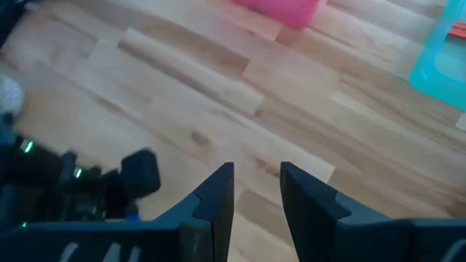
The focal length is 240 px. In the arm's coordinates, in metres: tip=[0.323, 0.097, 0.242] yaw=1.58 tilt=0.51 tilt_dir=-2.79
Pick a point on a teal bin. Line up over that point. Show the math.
Teal bin: pixel (437, 78)
Where the gripper would land: (276, 164)
Error right in the picture ≈ 0.201 m
Error up in the picture ≈ 0.106 m
Picture right, in the arm's axes = (cos(yaw), sin(yaw)) = (cos(1.58), sin(1.58)) = (-0.009, 1.000)
Picture up, in the arm's axes = (-sin(yaw), cos(yaw)) = (-1.000, -0.009)
Move = error right · picture right + error up · picture up = 0.201 · (-0.009, 1.000) + 0.106 · (-1.000, -0.009) = (-0.108, 0.200) m
Target = tip + move = (0.323, 0.097) + (-0.108, 0.200) = (0.215, 0.297) m
Length of the move = √((-0.108)² + 0.200²) = 0.227 m
Lined up before the move (within 0.02 m)? 0.227 ≥ 0.02, so no
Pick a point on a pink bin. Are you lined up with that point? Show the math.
Pink bin: pixel (293, 12)
Where the gripper would land: (276, 164)
Error right in the picture ≈ 0.032 m
Error up in the picture ≈ 0.246 m
Picture right, in the arm's axes = (cos(yaw), sin(yaw)) = (cos(1.58), sin(1.58)) = (-0.009, 1.000)
Picture up, in the arm's axes = (-sin(yaw), cos(yaw)) = (-1.000, -0.009)
Move = error right · picture right + error up · picture up = 0.032 · (-0.009, 1.000) + 0.246 · (-1.000, -0.009) = (-0.246, 0.030) m
Target = tip + move = (0.323, 0.097) + (-0.246, 0.030) = (0.077, 0.127) m
Length of the move = √((-0.246)² + 0.030²) = 0.248 m
Lined up (within 0.02 m)? 0.248 ≥ 0.02, so no
